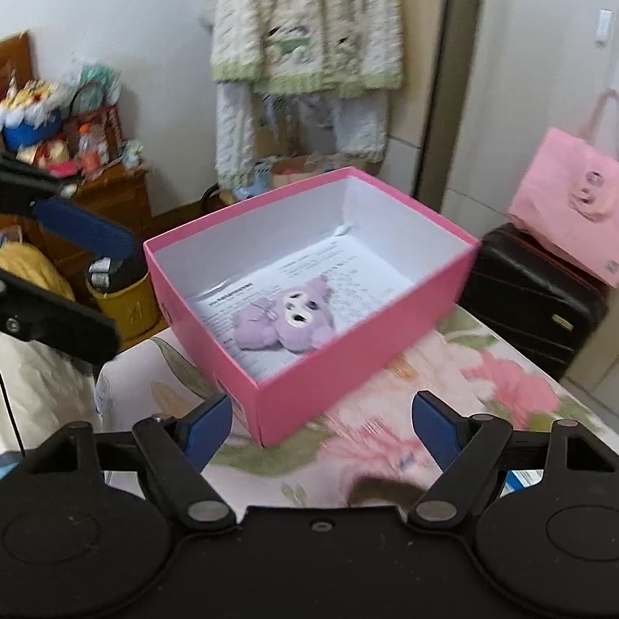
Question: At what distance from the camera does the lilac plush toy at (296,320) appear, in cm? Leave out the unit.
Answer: 38.5

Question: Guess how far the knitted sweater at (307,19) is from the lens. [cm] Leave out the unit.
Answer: 76.4

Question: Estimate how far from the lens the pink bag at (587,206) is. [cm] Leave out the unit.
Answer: 67.0

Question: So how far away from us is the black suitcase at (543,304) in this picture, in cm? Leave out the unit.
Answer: 75.6

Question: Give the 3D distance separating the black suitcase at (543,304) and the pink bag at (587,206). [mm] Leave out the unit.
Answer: 244

